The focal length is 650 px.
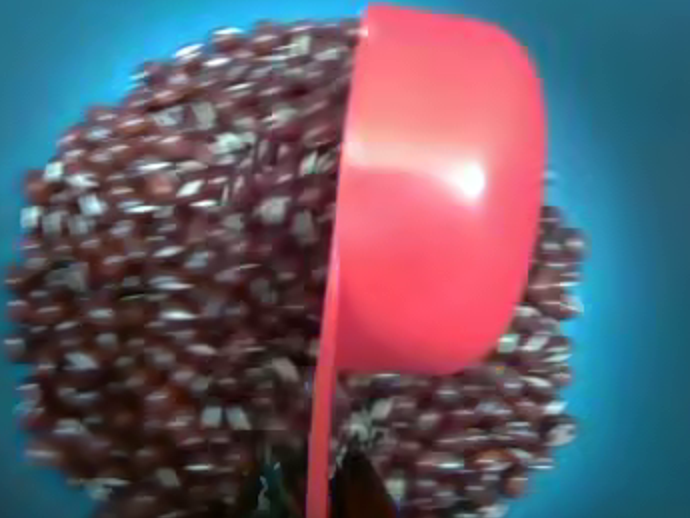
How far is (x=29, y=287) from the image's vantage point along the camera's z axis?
128 mm

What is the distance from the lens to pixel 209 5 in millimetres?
143

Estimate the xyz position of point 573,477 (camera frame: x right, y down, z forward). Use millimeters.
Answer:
(49, 47, 141)

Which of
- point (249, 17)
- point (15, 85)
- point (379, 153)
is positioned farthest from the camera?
point (249, 17)

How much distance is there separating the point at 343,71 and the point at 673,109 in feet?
0.23

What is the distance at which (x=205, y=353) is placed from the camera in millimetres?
129

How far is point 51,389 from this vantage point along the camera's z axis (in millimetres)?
126

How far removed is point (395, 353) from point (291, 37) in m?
0.08

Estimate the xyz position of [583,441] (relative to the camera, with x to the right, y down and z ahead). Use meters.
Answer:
(0.052, 0.040, 0.143)

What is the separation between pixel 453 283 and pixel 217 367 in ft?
0.19

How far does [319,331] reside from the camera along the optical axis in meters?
0.13

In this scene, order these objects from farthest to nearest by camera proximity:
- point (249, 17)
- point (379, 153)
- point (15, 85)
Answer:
point (249, 17), point (15, 85), point (379, 153)

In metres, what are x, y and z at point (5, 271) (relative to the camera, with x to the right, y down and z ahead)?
(-0.068, 0.002, 0.127)

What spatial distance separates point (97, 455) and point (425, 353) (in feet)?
0.23

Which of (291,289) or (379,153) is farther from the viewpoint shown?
(291,289)

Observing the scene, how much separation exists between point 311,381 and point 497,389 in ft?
0.14

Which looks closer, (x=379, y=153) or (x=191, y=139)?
(x=379, y=153)

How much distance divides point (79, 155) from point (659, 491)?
133 mm

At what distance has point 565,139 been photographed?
0.492 feet

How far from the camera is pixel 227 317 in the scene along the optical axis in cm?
13.1

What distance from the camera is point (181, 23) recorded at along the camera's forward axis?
0.14 metres

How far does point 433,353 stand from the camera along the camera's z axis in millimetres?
99
